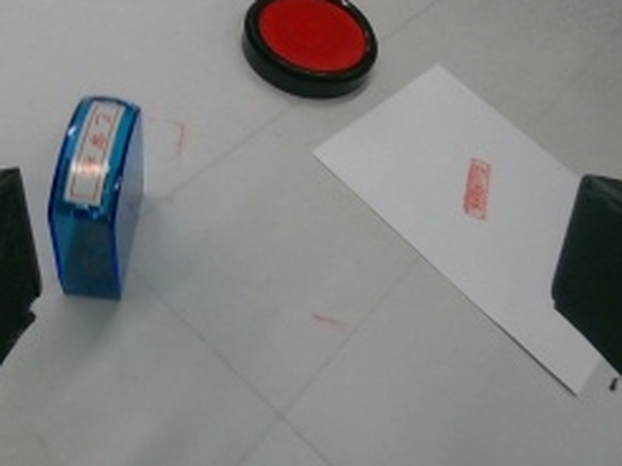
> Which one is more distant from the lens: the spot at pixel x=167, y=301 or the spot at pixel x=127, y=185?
the spot at pixel x=167, y=301
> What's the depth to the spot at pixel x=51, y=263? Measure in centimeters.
19.2 cm
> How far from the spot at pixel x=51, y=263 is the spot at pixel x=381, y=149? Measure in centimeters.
15.6 cm
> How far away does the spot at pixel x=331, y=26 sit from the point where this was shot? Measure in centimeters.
28.4 cm
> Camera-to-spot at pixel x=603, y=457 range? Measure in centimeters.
21.4 cm
